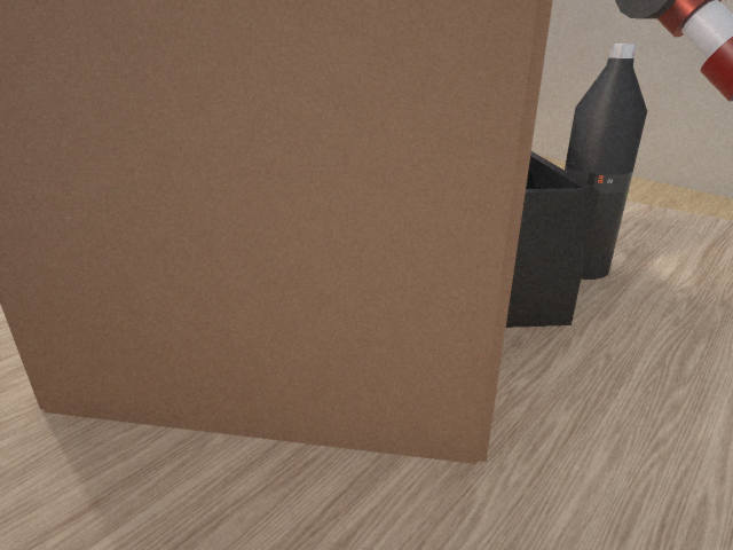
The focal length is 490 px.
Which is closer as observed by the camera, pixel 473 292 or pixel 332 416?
pixel 473 292

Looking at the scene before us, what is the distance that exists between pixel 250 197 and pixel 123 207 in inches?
3.90

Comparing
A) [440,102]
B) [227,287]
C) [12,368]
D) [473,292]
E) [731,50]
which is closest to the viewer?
[440,102]

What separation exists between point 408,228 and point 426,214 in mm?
16

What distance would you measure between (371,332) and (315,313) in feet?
0.147

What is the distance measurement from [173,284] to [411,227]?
191 mm

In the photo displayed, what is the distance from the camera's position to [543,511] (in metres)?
0.371

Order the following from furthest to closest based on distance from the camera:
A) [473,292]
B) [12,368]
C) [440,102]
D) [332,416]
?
[12,368]
[332,416]
[473,292]
[440,102]

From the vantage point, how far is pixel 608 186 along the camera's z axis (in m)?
0.659

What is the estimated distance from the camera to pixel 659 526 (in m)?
0.360

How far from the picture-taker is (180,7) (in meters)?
0.293

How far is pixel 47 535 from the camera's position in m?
0.354

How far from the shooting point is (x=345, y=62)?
0.956 feet

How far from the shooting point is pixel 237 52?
0.298m

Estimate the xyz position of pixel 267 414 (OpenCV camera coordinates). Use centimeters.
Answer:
(-8.5, 12.0, 42.5)

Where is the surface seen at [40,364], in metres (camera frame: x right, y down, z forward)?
(-0.292, 0.081, 0.442)

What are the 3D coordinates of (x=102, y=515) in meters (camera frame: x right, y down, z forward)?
(-0.198, 0.180, 0.369)

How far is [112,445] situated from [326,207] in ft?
0.961

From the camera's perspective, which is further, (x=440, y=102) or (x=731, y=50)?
(x=731, y=50)

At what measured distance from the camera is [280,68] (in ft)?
0.980

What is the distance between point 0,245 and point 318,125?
28.2 cm

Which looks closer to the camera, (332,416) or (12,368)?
(332,416)

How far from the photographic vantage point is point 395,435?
412 mm
